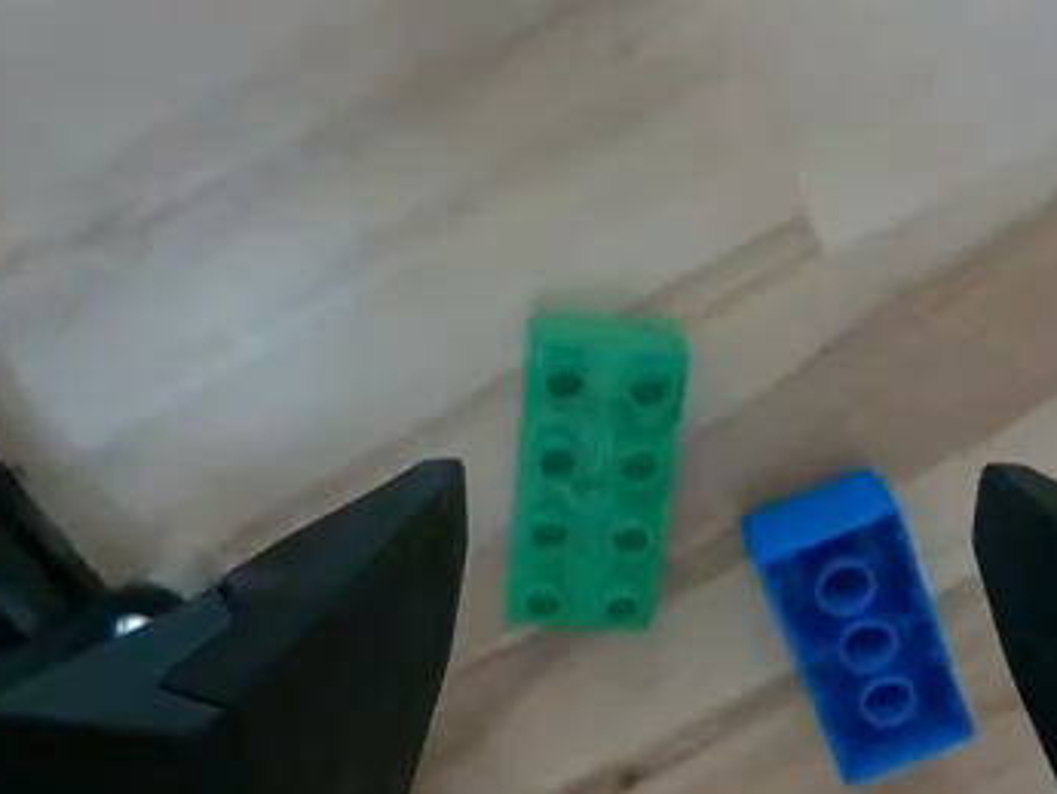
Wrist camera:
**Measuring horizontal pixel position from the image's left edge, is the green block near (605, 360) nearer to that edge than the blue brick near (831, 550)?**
yes

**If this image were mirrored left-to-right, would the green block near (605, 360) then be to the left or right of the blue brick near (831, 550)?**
right

